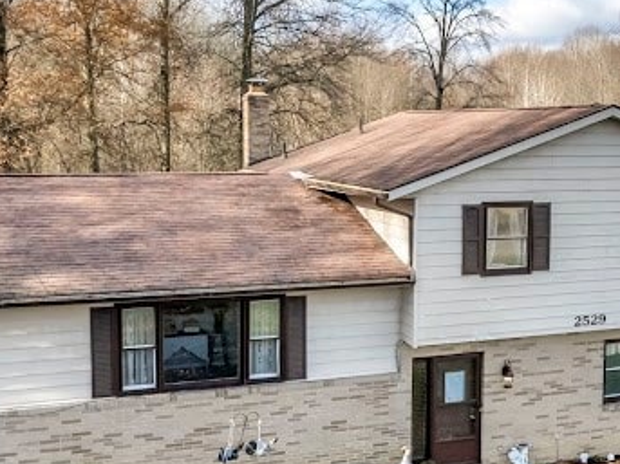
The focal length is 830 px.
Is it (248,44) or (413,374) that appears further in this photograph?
(248,44)

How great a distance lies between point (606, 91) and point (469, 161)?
61239mm

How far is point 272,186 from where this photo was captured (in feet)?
48.5

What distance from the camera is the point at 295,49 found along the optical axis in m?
28.9

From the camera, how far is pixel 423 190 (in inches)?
455

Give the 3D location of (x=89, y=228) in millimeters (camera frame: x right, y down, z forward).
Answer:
(-3141, -59, 12393)

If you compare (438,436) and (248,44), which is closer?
(438,436)

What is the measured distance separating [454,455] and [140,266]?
552cm

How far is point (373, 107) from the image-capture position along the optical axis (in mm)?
50603

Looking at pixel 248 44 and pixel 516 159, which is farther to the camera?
pixel 248 44

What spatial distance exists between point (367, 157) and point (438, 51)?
26.1 metres

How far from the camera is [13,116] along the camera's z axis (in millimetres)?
25129

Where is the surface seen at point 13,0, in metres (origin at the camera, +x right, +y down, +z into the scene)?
(-8.83, -6.96, 25.96)

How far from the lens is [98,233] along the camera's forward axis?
12259 mm

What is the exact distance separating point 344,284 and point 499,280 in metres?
2.30

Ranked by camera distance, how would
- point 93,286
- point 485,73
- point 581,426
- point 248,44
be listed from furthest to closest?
point 485,73 > point 248,44 > point 581,426 > point 93,286

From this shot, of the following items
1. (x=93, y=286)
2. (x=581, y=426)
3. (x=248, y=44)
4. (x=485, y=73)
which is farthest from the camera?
(x=485, y=73)

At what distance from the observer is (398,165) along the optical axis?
13.0m

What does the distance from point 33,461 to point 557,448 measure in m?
7.67

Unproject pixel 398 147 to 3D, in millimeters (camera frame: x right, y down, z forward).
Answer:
(1576, -1510, 14635)

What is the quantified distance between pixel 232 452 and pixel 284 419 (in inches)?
33.0

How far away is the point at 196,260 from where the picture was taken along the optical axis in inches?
463

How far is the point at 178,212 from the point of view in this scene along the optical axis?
13.3 metres
